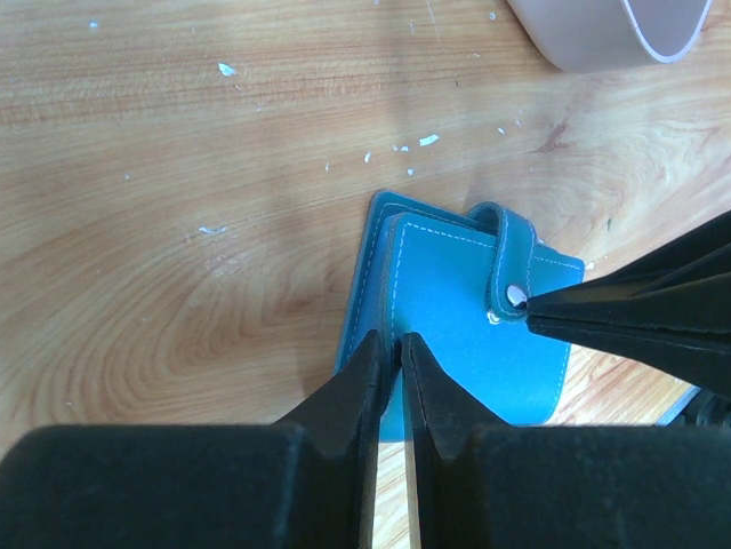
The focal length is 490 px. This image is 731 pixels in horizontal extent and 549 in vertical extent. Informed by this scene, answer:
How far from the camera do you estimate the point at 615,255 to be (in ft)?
0.838

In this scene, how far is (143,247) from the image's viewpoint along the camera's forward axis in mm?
120

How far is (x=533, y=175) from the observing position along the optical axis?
0.203 metres

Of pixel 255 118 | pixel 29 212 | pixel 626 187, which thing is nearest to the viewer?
pixel 29 212

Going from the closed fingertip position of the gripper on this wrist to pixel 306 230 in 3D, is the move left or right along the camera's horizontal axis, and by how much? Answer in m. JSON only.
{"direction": "left", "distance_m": 0.026}

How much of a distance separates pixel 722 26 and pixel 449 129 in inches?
10.03

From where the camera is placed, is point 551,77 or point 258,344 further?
point 551,77

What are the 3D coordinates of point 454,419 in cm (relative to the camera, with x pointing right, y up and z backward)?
(1.5, -2.4, -8.2)

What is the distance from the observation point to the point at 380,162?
0.156 meters

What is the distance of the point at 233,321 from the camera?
0.136m

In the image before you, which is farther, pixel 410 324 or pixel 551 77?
pixel 551 77

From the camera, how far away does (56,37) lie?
0.104 metres

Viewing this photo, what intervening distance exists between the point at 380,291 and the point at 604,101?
0.163 metres

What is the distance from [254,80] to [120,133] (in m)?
0.035

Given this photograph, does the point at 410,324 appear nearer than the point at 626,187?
Yes

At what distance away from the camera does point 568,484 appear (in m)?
0.031

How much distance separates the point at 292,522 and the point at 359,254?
12.0 cm

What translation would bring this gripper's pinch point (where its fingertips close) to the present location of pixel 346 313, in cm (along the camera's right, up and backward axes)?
(-1.5, 0.8, -0.6)

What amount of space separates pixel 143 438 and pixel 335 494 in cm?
2.1

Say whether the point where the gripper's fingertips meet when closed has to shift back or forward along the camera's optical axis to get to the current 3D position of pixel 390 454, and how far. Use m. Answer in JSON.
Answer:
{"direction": "forward", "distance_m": 0.030}

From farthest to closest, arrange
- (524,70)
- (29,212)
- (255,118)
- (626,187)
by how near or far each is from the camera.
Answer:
(626,187) > (524,70) > (255,118) > (29,212)

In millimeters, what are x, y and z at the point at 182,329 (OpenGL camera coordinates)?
(-46, -14, -128)

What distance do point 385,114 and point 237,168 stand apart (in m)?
0.052

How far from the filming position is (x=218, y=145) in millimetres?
126

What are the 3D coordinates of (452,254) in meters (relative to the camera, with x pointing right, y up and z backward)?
(0.028, 0.006, -0.155)

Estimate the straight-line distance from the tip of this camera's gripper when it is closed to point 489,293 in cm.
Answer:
3.9

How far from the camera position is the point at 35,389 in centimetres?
11.1
